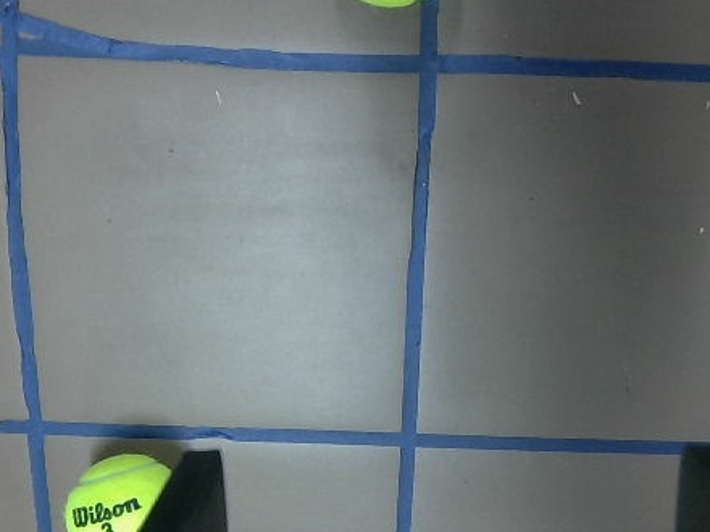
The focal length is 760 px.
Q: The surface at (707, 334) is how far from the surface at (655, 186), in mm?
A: 103 mm.
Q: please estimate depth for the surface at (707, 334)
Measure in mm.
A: 461 mm.
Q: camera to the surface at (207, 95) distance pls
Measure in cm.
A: 43.3 cm.
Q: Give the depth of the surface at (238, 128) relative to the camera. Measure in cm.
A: 43.8 cm.
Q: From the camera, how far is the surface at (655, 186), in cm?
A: 43.7 cm.
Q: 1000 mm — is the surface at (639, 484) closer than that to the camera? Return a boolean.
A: True
